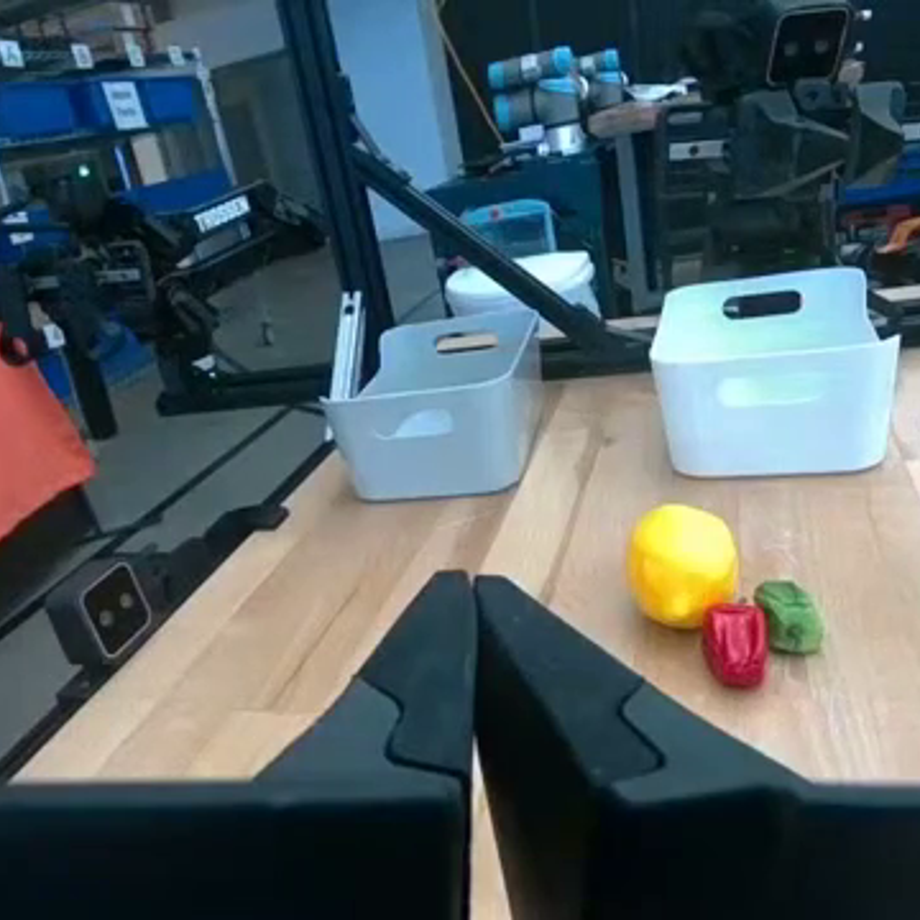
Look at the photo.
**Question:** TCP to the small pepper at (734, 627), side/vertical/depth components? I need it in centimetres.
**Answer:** Roughly 13.0 centimetres right, 13.1 centimetres down and 20.6 centimetres forward.

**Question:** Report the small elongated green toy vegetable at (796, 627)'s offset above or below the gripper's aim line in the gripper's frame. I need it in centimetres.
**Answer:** Should be 13.2 centimetres down.

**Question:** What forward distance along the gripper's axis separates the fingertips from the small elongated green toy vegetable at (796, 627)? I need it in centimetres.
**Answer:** Approximately 20.8 centimetres.

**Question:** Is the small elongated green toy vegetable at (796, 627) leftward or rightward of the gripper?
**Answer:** Looks like right.

